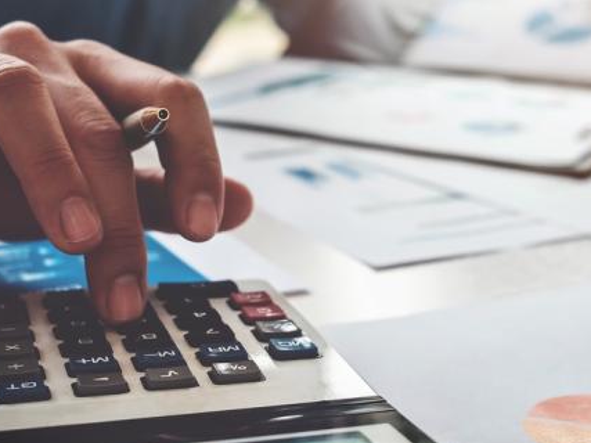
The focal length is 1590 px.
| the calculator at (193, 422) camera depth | 487mm |
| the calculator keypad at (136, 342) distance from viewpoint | 542mm |
